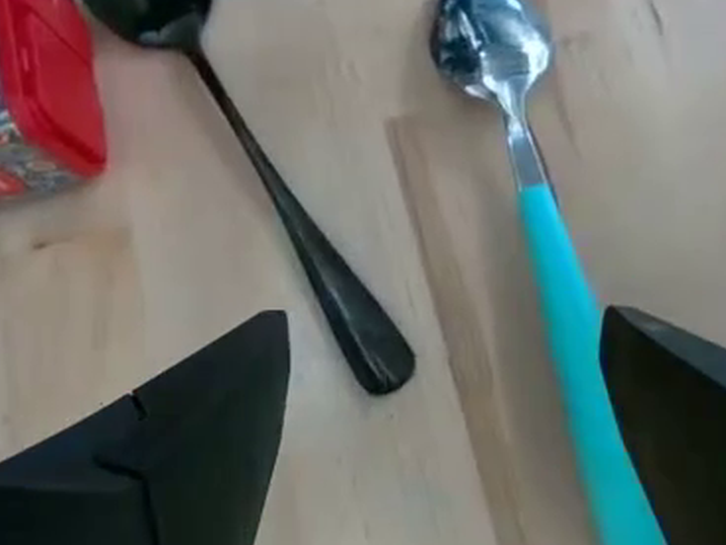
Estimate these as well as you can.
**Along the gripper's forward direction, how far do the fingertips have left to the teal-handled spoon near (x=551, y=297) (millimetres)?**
roughly 73mm

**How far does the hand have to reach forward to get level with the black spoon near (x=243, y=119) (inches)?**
roughly 4.7in

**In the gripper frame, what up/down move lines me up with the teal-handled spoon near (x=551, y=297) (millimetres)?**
down by 27mm

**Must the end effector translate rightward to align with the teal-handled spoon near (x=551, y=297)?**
yes

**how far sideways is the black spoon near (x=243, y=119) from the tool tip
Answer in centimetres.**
left by 6.3cm

